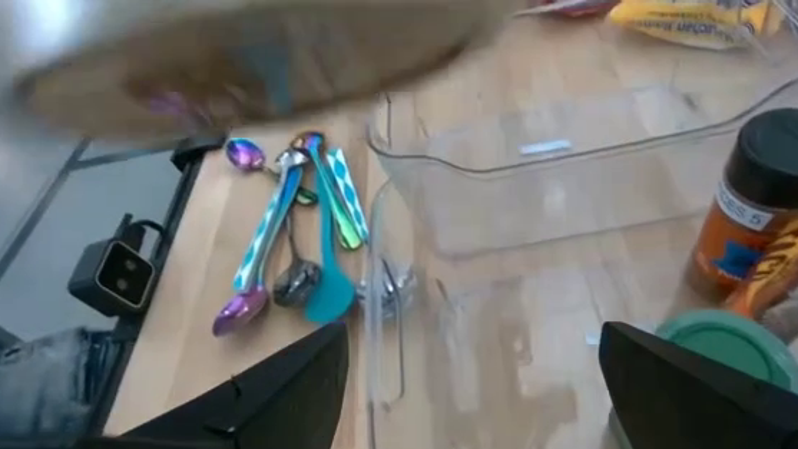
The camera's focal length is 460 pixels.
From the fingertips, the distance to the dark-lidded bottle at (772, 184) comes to 174 mm.
